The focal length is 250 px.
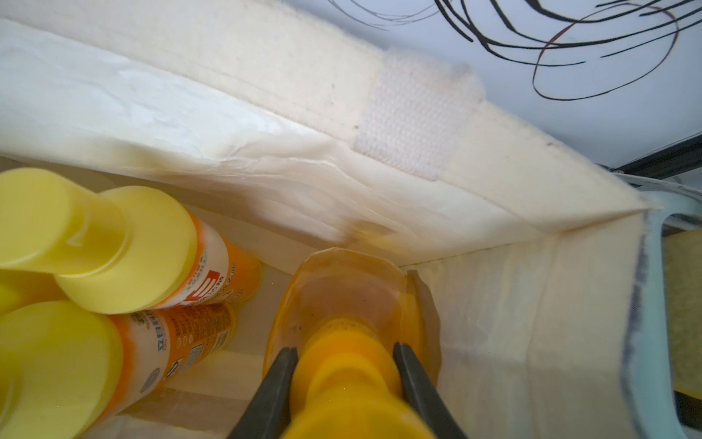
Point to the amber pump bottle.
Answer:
(342, 293)

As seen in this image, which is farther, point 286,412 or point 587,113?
point 587,113

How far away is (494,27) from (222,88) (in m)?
0.340

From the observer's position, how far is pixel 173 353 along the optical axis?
0.146 meters

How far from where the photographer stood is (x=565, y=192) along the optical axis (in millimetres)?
84

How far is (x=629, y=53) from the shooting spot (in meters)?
0.273

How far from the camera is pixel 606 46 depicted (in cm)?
27.3

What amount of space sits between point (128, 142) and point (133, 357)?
0.304 ft

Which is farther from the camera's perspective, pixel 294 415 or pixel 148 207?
pixel 148 207

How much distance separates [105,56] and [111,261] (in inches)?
2.60

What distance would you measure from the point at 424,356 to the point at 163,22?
0.668 ft

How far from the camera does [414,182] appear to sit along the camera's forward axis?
96 mm

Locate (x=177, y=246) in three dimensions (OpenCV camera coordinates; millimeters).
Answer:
(-74, 12, 109)

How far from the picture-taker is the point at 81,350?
3.73 inches

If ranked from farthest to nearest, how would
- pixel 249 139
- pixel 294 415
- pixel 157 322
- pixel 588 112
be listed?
pixel 588 112, pixel 157 322, pixel 249 139, pixel 294 415

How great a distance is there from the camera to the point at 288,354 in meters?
0.086

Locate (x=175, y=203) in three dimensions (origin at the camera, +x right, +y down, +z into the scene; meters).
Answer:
(-0.075, -0.006, 0.110)

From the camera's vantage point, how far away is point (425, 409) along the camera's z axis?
6.4 centimetres

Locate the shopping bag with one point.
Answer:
(418, 113)
